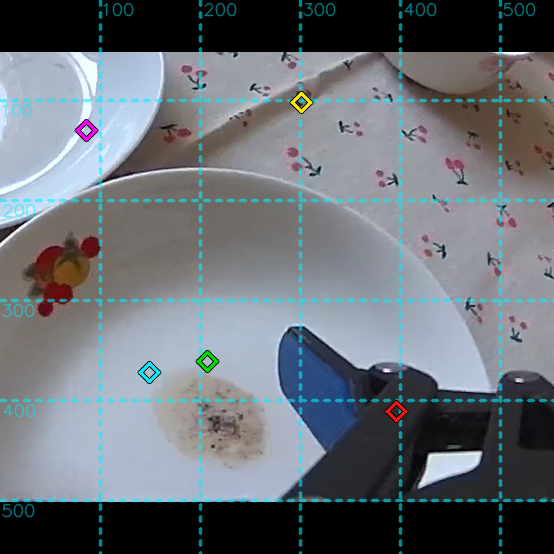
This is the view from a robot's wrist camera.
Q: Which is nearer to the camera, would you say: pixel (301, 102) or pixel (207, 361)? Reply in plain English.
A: It's pixel (207, 361).
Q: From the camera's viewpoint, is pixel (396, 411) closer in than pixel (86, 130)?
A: Yes.
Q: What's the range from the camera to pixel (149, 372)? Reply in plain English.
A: The camera is 203 mm from pixel (149, 372).
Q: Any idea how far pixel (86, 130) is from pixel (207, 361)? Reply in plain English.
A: Looks like 119 mm.
